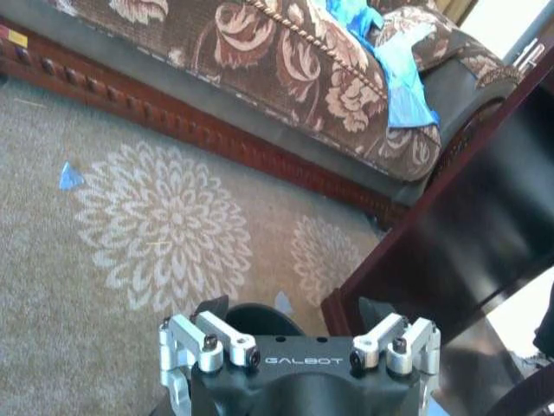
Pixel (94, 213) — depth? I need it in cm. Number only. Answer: 62.2
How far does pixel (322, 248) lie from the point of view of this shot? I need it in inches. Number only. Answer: 42.0
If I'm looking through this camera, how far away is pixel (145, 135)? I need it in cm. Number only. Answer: 83.6
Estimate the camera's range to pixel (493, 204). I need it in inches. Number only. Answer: 25.8
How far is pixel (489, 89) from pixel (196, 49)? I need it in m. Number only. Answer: 1.094
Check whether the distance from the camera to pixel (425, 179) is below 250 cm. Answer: Yes.
